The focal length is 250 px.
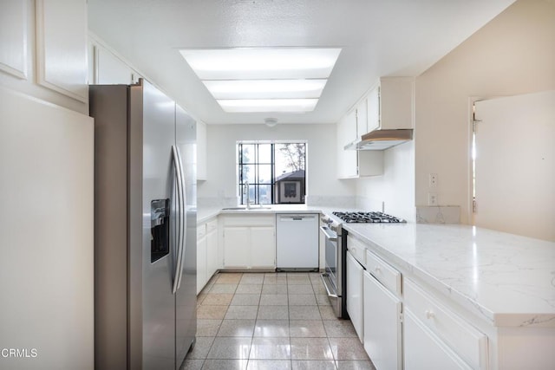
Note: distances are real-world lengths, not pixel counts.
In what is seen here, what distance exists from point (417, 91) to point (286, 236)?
2.41 m

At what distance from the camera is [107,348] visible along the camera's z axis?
116cm

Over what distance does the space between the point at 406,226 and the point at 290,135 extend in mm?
2521

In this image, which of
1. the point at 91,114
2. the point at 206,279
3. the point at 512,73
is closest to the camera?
the point at 91,114

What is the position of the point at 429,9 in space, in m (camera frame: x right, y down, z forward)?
(0.85, -0.98, 1.38)

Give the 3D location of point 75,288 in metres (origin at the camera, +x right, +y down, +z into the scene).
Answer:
(-0.82, 0.42, 1.01)

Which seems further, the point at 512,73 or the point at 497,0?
the point at 512,73

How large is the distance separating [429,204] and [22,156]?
2.60m

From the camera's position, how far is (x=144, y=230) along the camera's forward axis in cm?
121

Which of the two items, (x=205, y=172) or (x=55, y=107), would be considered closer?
(x=55, y=107)

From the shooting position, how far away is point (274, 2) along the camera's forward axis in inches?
52.3

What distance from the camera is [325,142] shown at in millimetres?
4137

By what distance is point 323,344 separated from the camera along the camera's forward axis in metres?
2.00

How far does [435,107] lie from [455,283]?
1847mm

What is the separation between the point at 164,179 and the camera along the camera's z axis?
140 cm

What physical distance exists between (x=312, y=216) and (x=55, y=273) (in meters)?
3.04

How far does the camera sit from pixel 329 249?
267cm

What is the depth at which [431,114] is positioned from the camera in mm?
2209

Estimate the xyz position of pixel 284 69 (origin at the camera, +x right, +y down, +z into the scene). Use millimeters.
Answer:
(66, -1028, 2209)

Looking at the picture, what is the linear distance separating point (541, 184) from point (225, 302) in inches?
121

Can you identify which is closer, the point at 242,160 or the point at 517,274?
the point at 517,274

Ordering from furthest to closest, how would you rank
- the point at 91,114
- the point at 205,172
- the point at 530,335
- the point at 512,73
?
the point at 205,172, the point at 512,73, the point at 91,114, the point at 530,335

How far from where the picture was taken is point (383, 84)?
2.25 meters
